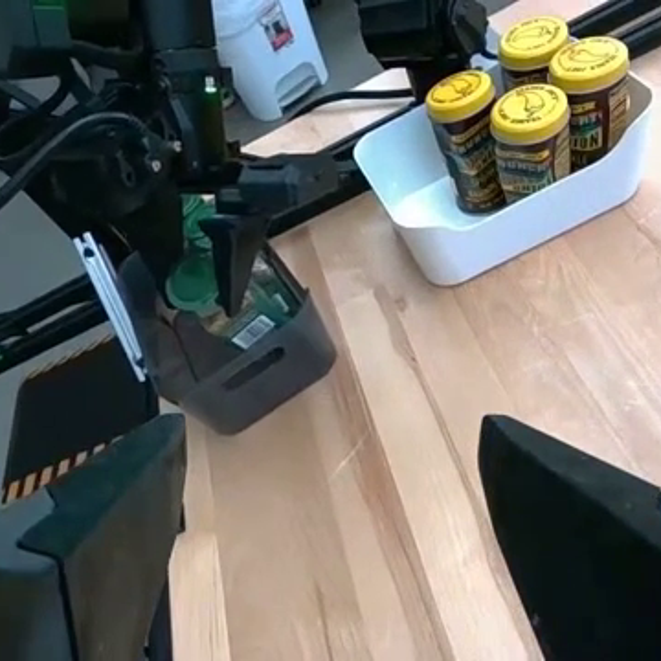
Pushing the jar at (527, 120) from its right side in the image, would it travel toward the edge or the middle of the photo?
The middle
Which way should the gripper drift, left or right, to steer clear of the jar at (527, 120)?
Left
Which vertical edge of the picture, right or left, is nearest to the white tray at (459, 241)?
Right
